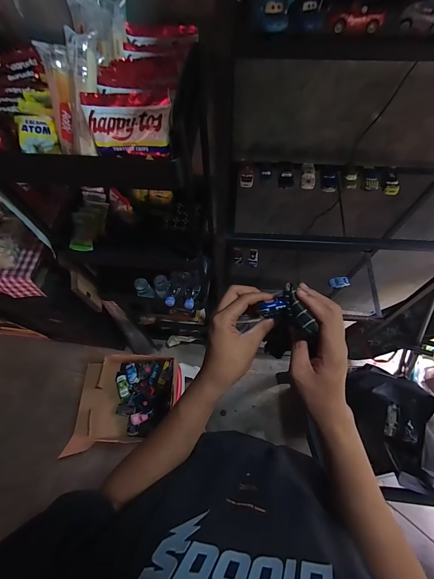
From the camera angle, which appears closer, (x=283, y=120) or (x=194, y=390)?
(x=194, y=390)

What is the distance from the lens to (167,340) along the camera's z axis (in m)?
1.397

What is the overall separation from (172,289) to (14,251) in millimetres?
459

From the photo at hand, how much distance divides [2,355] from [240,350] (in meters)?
1.775

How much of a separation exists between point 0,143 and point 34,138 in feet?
0.155

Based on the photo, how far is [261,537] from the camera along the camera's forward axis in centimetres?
22.7

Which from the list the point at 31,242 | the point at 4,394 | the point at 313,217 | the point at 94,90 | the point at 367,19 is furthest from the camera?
the point at 4,394

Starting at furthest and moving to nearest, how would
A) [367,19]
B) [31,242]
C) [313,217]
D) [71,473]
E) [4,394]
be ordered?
1. [4,394]
2. [71,473]
3. [313,217]
4. [31,242]
5. [367,19]

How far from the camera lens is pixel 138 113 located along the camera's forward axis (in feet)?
1.273

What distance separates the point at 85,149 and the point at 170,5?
0.978 feet

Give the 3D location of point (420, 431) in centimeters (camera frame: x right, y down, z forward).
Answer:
(56.8, 39.5, 73.9)

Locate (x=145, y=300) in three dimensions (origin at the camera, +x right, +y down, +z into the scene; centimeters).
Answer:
(-30.1, 4.8, 112.2)

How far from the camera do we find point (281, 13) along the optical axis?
0.956ft

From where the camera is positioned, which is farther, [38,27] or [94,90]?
[38,27]

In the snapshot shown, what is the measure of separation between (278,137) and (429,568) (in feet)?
5.204

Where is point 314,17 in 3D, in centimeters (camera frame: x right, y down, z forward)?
(10.9, -30.5, 29.7)

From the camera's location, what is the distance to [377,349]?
52.37 inches

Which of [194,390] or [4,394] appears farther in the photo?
[4,394]

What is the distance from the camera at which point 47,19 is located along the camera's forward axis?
47.5 centimetres

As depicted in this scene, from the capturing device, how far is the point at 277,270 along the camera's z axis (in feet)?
3.729

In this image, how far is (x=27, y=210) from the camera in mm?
590

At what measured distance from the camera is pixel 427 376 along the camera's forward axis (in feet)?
4.160

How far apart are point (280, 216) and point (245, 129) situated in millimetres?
344
